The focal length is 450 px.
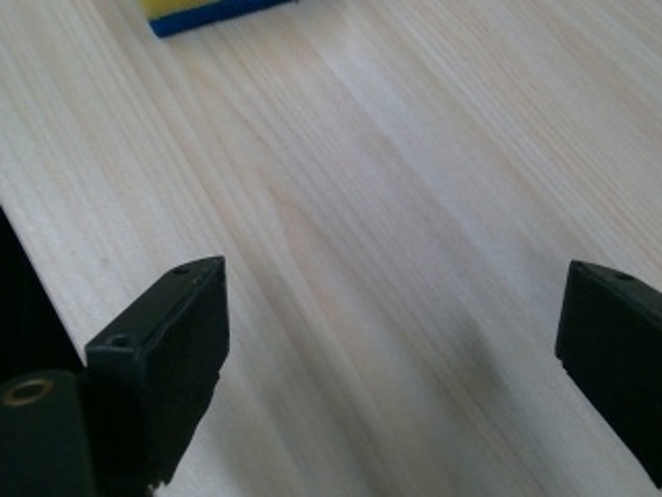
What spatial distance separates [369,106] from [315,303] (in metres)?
0.07

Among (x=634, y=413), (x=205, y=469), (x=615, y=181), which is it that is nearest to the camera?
(x=634, y=413)

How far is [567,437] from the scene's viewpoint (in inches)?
4.48

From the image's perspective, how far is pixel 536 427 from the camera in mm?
115

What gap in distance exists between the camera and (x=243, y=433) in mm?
115

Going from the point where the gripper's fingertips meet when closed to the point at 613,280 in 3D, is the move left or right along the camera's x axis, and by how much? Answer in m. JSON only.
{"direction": "right", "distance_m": 0.035}

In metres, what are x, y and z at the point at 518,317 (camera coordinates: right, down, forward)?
(0.052, 0.019, 0.123)

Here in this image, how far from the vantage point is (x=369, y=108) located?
14.3 centimetres

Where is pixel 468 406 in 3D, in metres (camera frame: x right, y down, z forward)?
(0.036, 0.041, 0.116)

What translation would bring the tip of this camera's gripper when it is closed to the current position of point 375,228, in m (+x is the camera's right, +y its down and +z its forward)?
(0.000, -0.012, 0.019)

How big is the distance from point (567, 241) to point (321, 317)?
76 mm

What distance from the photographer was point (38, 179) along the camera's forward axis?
136 millimetres

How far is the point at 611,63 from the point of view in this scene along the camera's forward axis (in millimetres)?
148

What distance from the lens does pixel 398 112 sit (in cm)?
14.3

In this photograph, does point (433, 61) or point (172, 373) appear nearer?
point (172, 373)

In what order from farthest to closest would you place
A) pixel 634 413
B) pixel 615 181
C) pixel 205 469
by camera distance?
pixel 615 181 > pixel 205 469 > pixel 634 413

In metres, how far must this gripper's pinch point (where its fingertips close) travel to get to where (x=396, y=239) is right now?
0.02

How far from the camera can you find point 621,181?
13.5 centimetres

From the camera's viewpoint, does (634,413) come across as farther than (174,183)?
No

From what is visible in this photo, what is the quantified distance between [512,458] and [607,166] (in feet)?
0.30

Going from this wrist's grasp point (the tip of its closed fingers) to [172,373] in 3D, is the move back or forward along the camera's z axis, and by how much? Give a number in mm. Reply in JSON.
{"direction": "back", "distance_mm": 43}

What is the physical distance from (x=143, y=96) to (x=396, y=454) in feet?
0.43

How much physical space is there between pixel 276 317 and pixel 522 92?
107mm

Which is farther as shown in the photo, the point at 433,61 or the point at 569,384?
the point at 433,61

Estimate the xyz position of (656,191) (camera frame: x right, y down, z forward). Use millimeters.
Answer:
(101, -18, 134)

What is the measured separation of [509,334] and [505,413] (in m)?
0.02

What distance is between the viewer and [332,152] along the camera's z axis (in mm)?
139
